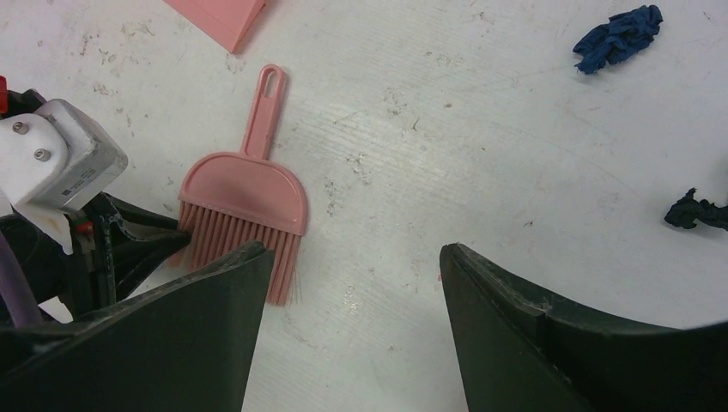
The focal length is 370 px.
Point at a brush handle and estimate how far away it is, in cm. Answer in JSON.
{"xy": [271, 81], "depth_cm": 32.4}
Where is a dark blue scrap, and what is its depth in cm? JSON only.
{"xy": [620, 38], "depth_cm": 24.5}
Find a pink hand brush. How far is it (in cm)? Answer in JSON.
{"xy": [244, 205], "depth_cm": 32.3}
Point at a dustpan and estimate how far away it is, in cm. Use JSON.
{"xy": [226, 27], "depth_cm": 33.6}
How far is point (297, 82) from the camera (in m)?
0.318
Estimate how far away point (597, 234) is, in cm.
25.6
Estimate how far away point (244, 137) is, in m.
0.325
